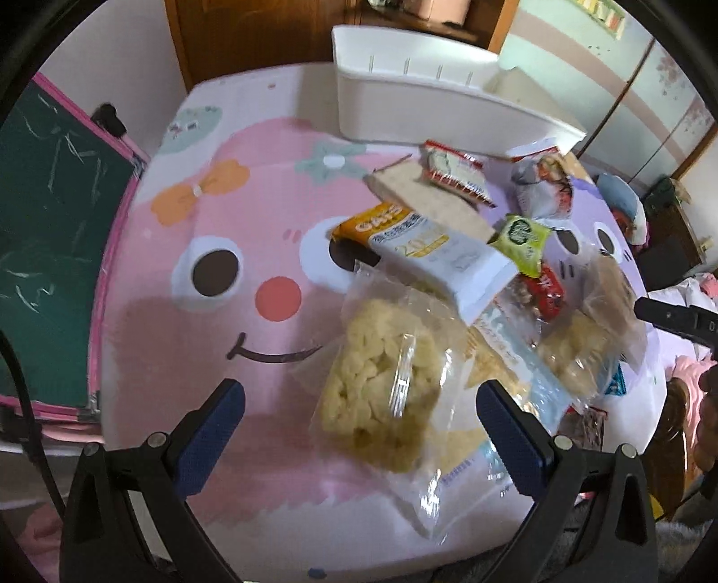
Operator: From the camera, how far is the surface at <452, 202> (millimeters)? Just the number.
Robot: 225
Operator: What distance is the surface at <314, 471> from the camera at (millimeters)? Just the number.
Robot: 153
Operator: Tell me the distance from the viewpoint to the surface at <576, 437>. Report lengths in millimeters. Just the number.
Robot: 145
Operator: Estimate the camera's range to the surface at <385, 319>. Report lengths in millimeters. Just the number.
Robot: 134
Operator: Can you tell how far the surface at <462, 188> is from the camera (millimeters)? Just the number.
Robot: 224
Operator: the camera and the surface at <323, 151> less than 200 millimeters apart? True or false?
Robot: False
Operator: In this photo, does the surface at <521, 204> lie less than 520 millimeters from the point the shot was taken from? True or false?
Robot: True
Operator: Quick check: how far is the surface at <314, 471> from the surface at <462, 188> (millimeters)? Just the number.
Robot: 257
